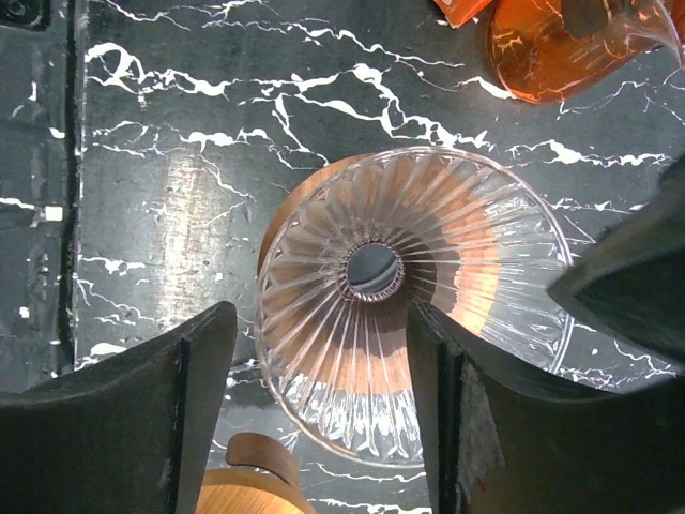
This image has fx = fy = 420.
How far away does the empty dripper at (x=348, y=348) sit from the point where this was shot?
Measured from the camera, the empty dripper at (x=348, y=348) is 17.3 cm away.

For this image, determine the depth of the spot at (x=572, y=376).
The distance between the lens and the spot at (x=572, y=376) is 35.9 cm.

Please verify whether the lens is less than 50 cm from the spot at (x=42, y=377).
yes

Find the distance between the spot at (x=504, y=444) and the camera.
The camera is separated from the spot at (x=504, y=444) by 6.6 cm.

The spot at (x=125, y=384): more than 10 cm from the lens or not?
no

